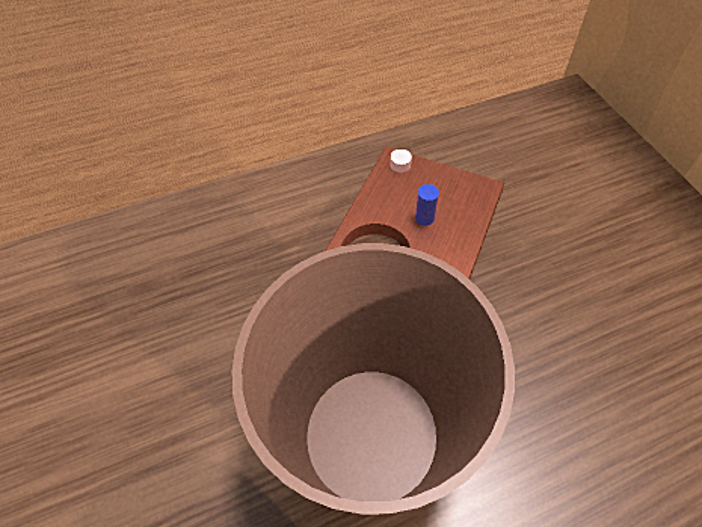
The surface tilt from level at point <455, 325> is 81°.
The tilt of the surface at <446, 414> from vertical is 9°.
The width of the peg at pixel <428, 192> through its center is 1 centimeter.
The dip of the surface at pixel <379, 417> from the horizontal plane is 0°.
